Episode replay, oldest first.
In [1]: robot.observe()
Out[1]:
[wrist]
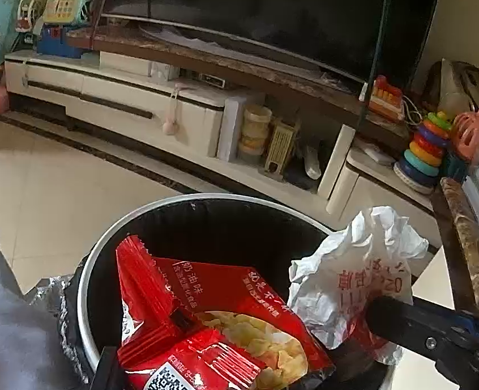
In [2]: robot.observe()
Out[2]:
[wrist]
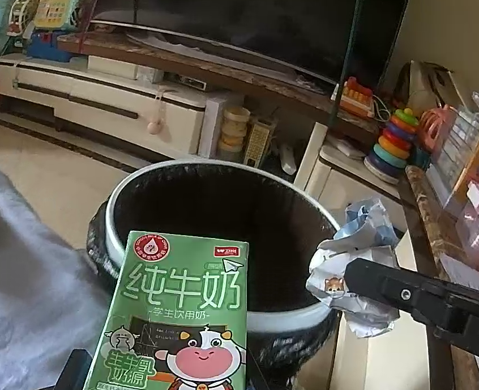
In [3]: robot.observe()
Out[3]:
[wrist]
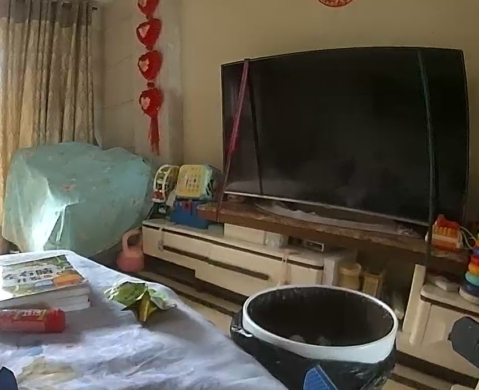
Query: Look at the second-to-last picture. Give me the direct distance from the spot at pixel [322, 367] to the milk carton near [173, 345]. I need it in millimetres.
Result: 895 mm
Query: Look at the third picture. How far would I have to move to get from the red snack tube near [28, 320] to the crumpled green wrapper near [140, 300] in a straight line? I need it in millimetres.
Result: 136 mm
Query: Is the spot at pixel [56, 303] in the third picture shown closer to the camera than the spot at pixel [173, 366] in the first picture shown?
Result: no
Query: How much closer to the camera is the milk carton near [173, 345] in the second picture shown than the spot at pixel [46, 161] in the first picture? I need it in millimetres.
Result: 1023 mm
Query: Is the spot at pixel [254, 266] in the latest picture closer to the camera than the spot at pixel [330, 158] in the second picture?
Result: no
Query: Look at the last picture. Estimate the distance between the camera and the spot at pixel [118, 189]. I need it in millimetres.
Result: 1888 mm
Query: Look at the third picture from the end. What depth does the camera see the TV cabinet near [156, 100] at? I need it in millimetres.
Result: 1083 mm
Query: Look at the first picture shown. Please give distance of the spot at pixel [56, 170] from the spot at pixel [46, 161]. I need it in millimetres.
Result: 69 mm
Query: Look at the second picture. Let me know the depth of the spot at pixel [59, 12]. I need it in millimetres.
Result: 1204 mm
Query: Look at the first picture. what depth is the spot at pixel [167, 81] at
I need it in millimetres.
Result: 1094 mm
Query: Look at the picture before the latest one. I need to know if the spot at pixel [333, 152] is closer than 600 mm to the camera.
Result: no
